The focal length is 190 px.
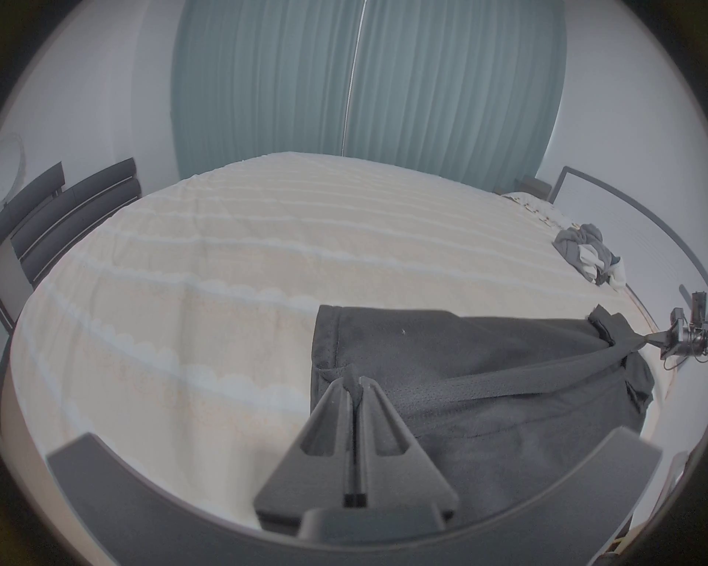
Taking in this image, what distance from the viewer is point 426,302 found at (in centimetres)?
17.6

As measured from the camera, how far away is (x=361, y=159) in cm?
128.2

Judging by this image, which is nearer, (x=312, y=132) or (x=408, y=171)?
(x=408, y=171)

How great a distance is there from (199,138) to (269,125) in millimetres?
685

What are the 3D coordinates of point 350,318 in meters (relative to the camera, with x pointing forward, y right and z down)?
(0.140, -0.002, 0.027)

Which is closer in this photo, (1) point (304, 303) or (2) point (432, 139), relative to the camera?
(1) point (304, 303)

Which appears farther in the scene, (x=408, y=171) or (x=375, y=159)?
(x=375, y=159)

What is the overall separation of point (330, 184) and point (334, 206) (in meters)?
0.170

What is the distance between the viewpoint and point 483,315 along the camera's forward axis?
17.0 cm

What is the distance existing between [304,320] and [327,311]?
0.020m

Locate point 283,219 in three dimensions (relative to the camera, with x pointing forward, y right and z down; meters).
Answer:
(0.261, -0.101, -0.092)

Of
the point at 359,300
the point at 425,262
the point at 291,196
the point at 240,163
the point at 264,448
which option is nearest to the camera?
the point at 264,448

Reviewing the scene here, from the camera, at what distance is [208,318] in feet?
0.419

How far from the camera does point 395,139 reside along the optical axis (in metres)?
1.174

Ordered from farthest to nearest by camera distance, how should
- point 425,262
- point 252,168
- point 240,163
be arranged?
point 240,163
point 252,168
point 425,262

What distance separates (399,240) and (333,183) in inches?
11.75

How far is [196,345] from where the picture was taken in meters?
0.109

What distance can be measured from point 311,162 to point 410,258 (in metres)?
0.710

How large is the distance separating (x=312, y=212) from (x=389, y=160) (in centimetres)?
131.9

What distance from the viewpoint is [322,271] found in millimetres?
188

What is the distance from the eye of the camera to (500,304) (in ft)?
0.615

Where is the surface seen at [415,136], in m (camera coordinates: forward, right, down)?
(1.148, 0.455, -1.069)

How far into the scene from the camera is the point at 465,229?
0.351 meters
